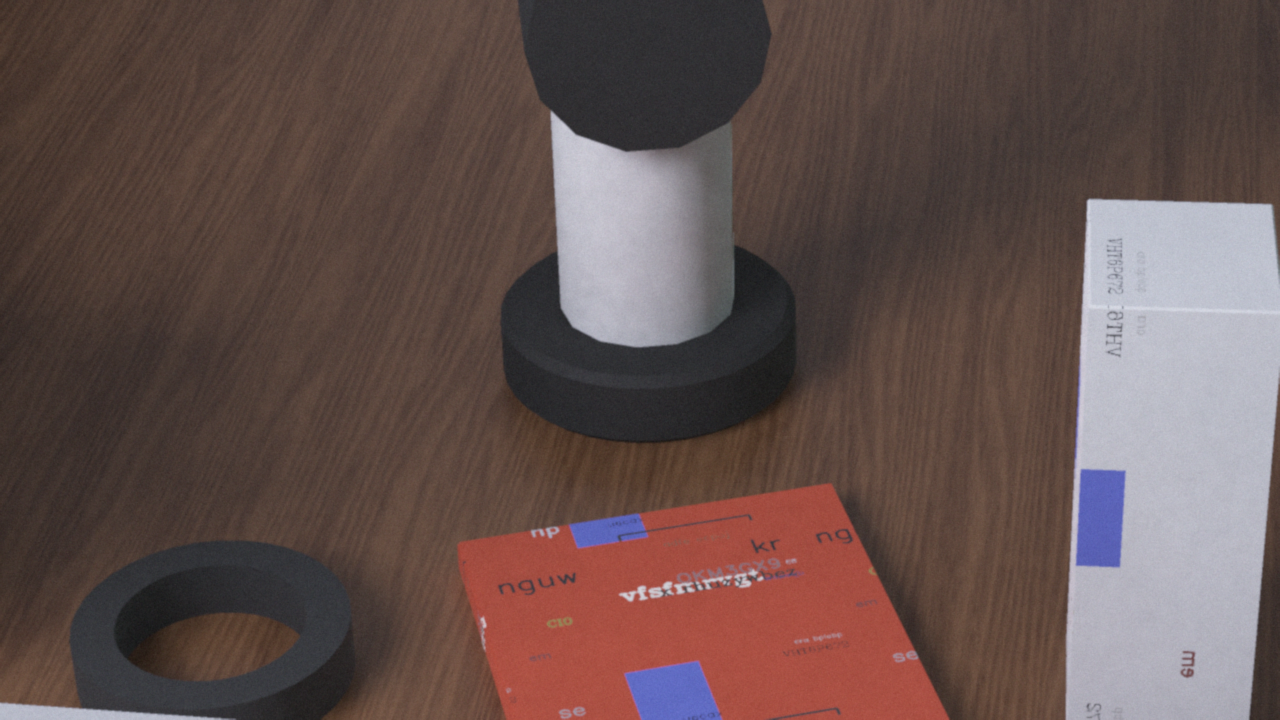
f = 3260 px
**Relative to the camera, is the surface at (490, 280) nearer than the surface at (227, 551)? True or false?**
false

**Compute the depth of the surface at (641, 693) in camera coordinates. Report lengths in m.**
Looks like 1.26 m.

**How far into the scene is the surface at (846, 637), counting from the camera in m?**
About 1.28 m.

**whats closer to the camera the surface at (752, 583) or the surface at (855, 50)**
The surface at (752, 583) sits closer.

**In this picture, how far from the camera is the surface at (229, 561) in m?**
Around 1.32 m.

